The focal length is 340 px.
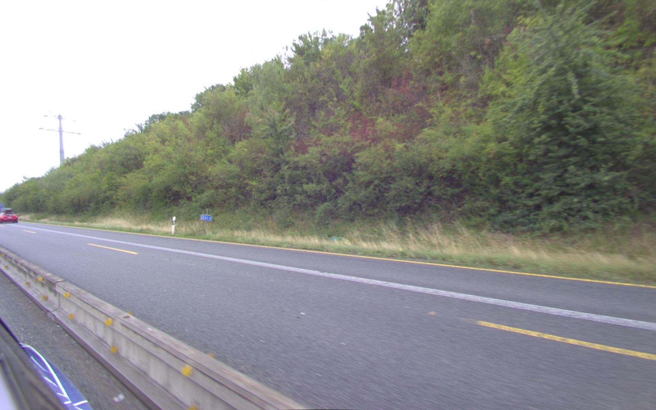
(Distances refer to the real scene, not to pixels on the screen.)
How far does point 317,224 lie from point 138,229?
1722 centimetres

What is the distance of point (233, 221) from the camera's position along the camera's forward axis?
67.0ft

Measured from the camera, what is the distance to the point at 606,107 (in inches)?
346

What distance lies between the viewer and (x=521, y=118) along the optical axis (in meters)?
11.0

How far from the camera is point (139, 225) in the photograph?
87.7 ft

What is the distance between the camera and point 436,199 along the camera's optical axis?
1281 centimetres

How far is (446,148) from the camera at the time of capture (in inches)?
487

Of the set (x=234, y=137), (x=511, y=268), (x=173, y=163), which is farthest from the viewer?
(x=173, y=163)

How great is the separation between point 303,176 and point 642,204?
1290 centimetres

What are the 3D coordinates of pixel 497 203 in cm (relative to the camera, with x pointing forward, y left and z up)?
(1130, -581, 1)

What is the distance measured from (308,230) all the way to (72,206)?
132 feet

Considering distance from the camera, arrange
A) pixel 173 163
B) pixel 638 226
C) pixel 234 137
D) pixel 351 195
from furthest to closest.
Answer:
pixel 173 163 → pixel 234 137 → pixel 351 195 → pixel 638 226

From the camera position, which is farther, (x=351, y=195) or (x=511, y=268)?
(x=351, y=195)

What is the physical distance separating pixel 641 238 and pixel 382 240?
22.9ft

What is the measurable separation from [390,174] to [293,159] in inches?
229

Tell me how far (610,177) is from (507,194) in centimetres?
263

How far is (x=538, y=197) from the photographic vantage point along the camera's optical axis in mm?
11120

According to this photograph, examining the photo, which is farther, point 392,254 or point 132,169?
point 132,169

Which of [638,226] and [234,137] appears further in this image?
[234,137]

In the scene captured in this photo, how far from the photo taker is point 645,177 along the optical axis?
9430mm

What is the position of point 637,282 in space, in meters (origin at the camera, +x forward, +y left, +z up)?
(6.26, -5.78, -1.40)

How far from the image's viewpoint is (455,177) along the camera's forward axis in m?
11.9

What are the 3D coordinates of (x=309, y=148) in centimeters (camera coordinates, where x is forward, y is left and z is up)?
(1897, 74, 299)
